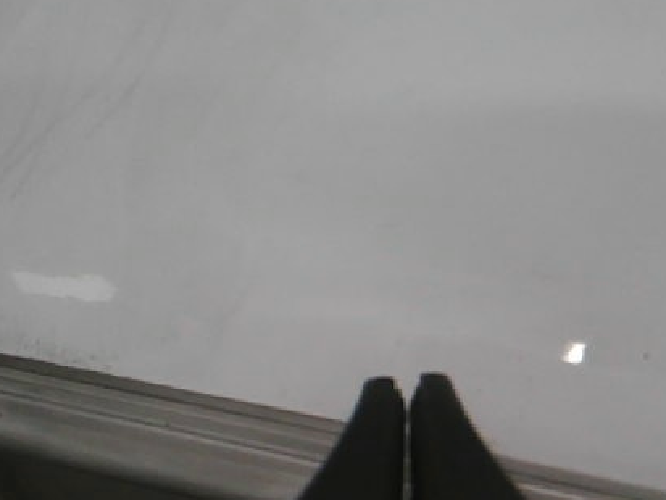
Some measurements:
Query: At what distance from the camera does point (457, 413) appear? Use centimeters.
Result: ~10 cm
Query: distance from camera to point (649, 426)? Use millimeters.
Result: ~153 mm
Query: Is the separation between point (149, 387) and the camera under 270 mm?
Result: Yes
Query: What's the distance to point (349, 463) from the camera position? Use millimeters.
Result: ~89 mm
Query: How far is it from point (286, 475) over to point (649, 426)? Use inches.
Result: ~3 in
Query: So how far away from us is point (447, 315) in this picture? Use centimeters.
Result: ~17 cm
